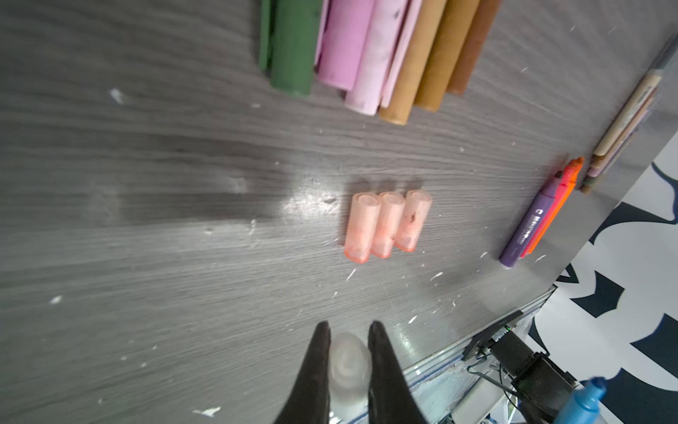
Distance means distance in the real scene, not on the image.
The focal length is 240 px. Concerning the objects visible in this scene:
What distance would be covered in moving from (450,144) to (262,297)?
13.8cm

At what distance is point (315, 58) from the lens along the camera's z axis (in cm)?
8.1

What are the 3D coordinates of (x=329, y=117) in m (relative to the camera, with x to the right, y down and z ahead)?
(-0.006, -0.034, 0.099)

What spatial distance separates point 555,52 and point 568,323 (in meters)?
0.78

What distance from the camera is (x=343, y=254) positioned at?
147 mm

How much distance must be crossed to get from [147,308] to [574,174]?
369 mm

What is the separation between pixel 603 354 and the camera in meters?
0.58

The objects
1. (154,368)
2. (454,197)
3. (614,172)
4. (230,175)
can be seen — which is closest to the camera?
(230,175)

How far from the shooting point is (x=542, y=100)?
0.565 ft

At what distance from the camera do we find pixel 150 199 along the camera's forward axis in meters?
0.08

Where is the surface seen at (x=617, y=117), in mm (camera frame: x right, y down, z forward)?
(301, -89, 260)

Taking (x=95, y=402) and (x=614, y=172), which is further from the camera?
(x=614, y=172)

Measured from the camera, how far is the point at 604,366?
1.915ft

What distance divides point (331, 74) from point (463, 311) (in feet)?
1.17

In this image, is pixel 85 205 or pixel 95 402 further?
pixel 95 402

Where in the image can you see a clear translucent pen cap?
(349, 364)

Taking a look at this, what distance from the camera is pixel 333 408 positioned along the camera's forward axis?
0.194 feet

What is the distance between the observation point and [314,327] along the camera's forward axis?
0.17 meters
